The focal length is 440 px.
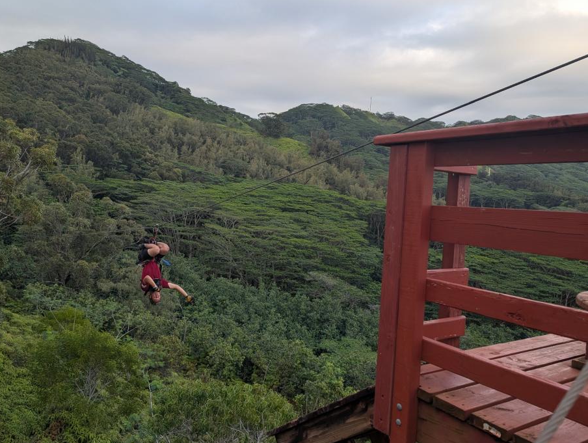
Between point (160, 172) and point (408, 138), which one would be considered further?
point (160, 172)

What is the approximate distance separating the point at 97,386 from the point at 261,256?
8690mm

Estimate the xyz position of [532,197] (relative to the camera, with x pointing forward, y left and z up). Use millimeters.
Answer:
(17077, -9205, 926)

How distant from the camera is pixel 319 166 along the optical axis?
949 inches

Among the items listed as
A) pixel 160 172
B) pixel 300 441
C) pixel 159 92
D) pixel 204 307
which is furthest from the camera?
pixel 159 92

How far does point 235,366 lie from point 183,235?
7728 millimetres

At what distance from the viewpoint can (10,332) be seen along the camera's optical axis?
870 cm

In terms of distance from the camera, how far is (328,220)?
17.2 meters

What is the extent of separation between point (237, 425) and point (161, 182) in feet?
44.5

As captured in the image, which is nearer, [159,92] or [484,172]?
[484,172]

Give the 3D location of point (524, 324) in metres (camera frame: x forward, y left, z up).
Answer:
(1.17, -0.61, -0.28)

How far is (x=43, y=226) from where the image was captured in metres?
11.4

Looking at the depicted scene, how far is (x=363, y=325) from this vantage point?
11.9 metres

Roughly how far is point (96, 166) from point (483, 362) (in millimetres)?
19462

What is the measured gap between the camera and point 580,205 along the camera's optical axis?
50.8ft

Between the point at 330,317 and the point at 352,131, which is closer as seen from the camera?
the point at 330,317

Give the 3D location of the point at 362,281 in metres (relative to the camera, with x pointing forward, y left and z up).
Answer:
(14.57, -2.28, -1.99)

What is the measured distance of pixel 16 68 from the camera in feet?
75.7

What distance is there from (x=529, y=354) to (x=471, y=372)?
0.80 metres

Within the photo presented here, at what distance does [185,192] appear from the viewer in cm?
1702

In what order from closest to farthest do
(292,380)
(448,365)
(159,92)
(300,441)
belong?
(448,365) < (300,441) < (292,380) < (159,92)

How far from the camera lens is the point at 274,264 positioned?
586 inches

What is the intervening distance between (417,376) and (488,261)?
47.8ft
